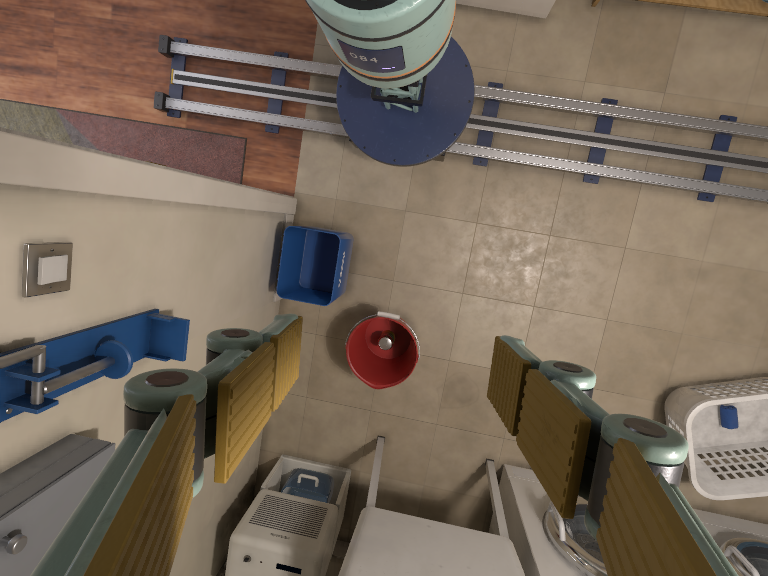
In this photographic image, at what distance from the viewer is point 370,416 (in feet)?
6.51

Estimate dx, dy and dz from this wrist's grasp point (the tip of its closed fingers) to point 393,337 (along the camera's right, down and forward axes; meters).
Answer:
(0.035, 0.174, 1.651)

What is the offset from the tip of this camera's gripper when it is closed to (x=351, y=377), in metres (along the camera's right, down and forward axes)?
(-0.154, 0.370, 1.772)

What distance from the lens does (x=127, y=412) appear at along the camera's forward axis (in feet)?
0.37

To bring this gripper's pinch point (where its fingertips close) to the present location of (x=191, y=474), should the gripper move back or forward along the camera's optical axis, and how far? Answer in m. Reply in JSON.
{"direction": "back", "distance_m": 0.079}

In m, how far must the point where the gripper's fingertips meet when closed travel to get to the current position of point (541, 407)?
0.07

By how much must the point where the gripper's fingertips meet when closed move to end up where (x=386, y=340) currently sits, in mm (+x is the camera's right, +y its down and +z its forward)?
(5, 181, 1603)

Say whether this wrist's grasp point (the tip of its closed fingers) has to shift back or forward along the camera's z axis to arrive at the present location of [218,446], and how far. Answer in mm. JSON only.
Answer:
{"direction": "back", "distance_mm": 69}

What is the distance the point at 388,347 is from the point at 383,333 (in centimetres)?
7.3

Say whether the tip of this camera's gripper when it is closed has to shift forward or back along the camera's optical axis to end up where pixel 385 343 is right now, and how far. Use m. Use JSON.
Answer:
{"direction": "forward", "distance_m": 1.605}

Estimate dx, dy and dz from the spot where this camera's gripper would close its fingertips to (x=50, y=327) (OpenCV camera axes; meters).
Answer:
(-0.578, 0.030, 0.545)

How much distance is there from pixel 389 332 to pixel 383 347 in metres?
0.09

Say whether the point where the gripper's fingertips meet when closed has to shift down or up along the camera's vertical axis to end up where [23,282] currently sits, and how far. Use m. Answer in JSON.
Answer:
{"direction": "up", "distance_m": 0.046}

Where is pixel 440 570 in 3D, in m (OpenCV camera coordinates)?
(0.161, 0.803, 1.227)

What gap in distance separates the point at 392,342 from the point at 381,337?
51 mm

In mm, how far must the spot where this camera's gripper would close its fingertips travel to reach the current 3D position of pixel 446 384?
1794

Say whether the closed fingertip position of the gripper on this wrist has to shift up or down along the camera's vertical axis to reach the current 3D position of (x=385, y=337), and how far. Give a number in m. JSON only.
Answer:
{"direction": "down", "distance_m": 0.168}

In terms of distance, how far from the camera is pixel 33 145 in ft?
2.08

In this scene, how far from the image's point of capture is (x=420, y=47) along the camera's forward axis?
84.5 cm

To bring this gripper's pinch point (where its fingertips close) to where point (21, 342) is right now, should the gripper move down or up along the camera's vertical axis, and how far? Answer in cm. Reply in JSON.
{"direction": "down", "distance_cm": 4.9}
